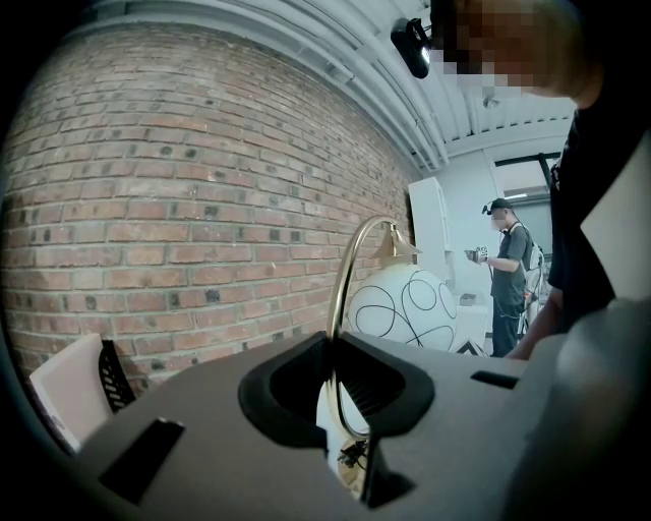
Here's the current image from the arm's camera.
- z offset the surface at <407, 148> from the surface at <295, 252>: 115.8cm
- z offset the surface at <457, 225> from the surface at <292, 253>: 121.2cm
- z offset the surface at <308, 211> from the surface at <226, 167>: 20.6cm
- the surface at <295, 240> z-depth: 54.3cm
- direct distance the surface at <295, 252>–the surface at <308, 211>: 17.8cm
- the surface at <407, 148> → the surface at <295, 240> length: 221.9cm
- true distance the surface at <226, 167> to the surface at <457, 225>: 252.6cm
